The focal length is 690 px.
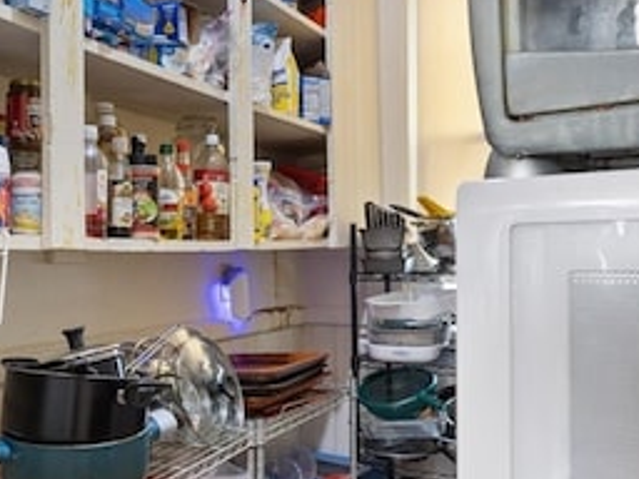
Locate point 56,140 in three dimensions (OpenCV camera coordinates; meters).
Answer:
(-0.41, -0.15, 1.03)

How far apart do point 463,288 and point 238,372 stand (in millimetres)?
1094

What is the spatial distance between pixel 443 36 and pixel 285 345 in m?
1.15

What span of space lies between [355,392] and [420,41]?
1214mm

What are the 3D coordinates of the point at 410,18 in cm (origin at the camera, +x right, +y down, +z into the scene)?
(28, -73, 242)

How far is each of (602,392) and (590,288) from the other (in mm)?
88

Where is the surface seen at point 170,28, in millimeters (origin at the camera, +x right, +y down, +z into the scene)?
(-308, -427, 1388)

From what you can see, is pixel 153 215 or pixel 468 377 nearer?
pixel 468 377

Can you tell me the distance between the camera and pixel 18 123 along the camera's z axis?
1.07m

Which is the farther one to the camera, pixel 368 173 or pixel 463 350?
pixel 368 173

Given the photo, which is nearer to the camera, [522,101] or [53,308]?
[522,101]

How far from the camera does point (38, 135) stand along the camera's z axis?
3.48 feet

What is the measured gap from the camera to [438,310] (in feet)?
6.35

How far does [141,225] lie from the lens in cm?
129

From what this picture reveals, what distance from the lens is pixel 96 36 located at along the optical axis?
1180 mm

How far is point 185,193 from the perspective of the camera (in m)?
1.47

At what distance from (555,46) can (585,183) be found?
0.16 meters

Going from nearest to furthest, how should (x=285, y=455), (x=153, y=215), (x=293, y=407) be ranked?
(x=153, y=215) < (x=293, y=407) < (x=285, y=455)

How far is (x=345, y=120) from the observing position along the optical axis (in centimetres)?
211

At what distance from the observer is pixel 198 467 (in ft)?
4.21

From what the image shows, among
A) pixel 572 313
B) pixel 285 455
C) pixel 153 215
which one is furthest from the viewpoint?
pixel 285 455

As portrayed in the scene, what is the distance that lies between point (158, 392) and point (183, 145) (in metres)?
0.69

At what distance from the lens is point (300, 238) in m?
1.89
